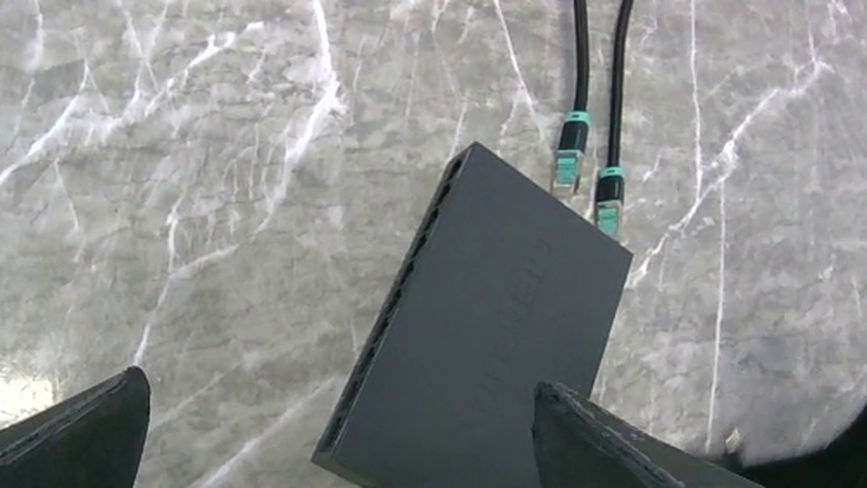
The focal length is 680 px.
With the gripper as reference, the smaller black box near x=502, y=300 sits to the right.
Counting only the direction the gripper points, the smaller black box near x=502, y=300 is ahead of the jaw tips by 0.111 meters.
